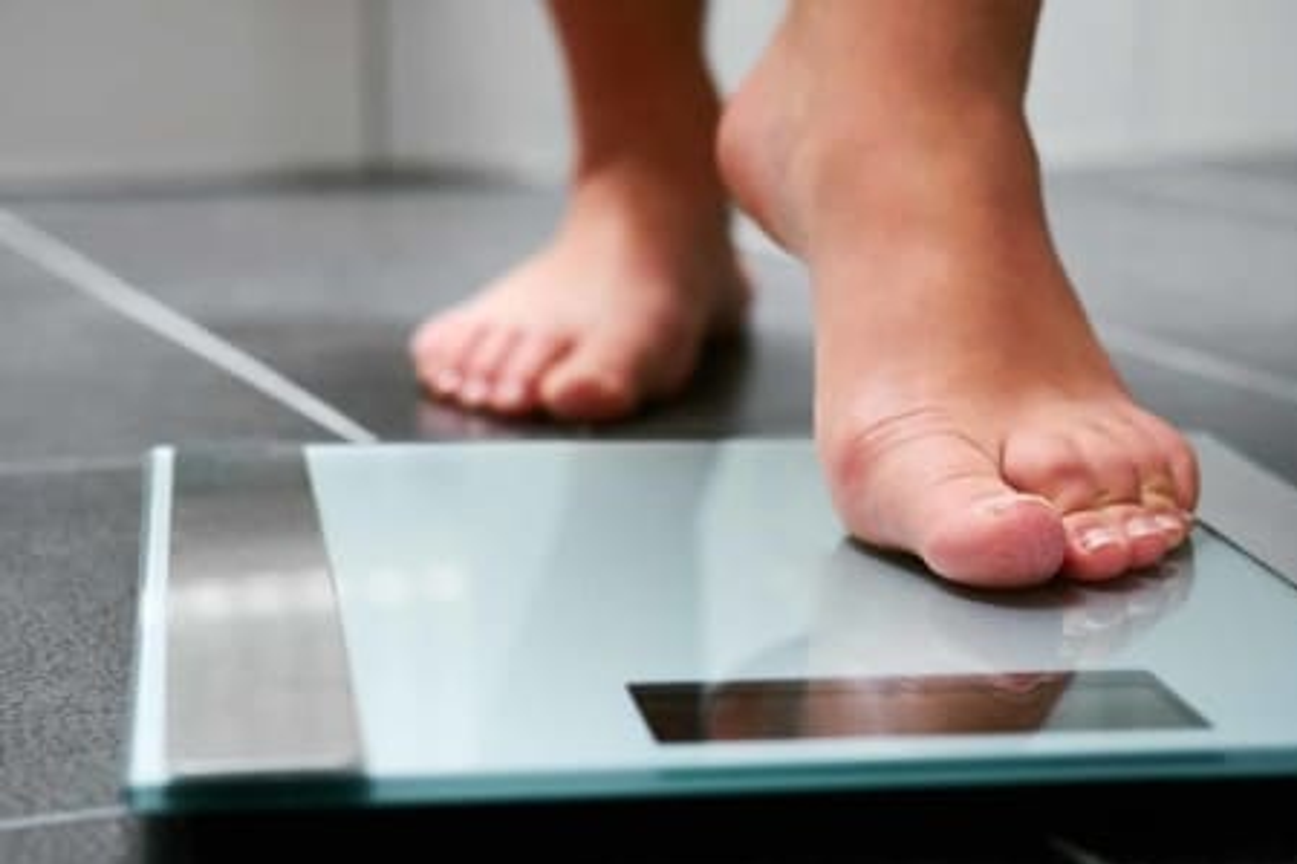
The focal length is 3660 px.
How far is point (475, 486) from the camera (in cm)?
95.3
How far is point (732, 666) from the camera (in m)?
0.80
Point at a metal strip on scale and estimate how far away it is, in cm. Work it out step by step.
Location: (252, 625)
Edges: (235, 452), (270, 772)
Span in the image = √((270 - 235)² + (772 - 452)²) = 322 px
Real span ≈ 7.1 cm
Depth = focal length × real span / span in the image = 3660 × 7.1 / 322 = 80.7 cm
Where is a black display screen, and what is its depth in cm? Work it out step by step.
Location: (914, 706)
Edges: (642, 712), (1203, 718)
Span in the image = √((1203 - 642)² + (718 - 712)²) = 561 px
Real span ≈ 11.8 cm
Depth = focal length × real span / span in the image = 3660 × 11.8 / 561 = 77.0 cm
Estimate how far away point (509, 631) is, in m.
0.81
